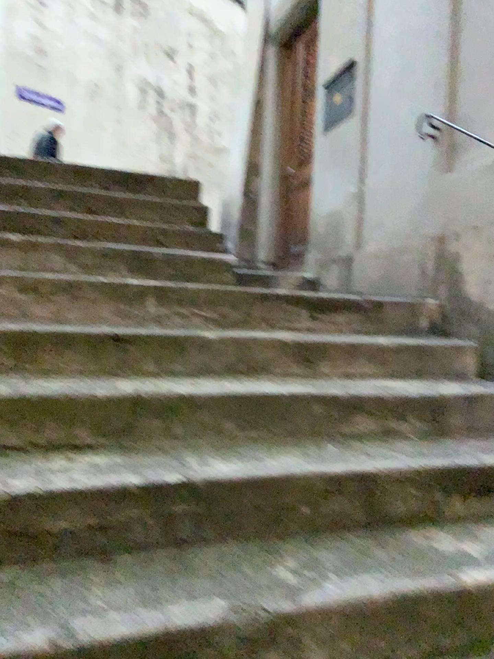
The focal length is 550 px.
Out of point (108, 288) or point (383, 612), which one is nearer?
point (383, 612)

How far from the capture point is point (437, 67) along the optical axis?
2865 millimetres

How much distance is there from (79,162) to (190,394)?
85.8 inches

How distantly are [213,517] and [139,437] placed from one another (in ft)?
1.14

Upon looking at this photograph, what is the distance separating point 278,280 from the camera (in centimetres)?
245

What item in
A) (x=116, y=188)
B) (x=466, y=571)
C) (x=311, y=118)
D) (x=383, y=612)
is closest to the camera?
(x=383, y=612)

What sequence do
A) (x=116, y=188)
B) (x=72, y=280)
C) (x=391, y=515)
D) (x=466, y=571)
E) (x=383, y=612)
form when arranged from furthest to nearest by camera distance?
(x=116, y=188), (x=72, y=280), (x=391, y=515), (x=466, y=571), (x=383, y=612)

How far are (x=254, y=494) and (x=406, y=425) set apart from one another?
784 mm

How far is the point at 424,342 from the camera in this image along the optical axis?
7.34ft

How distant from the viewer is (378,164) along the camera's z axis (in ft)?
10.7

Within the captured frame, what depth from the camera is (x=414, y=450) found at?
176 centimetres

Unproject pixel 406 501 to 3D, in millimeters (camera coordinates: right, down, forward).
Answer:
(433, 484, 1476)

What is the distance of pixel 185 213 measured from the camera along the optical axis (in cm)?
305

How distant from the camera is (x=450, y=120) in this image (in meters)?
2.54

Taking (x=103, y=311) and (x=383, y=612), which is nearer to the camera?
(x=383, y=612)

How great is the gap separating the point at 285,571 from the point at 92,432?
26.7 inches

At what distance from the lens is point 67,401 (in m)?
1.55

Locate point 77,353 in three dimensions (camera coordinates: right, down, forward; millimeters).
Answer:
(-527, 95, 1708)

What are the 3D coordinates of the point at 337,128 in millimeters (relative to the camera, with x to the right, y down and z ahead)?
(601, -1278, 3617)

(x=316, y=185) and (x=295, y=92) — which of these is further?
(x=295, y=92)

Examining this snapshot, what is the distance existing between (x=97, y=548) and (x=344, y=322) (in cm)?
141

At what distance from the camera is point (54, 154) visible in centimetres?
326

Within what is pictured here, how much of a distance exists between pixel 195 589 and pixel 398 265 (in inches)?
84.1
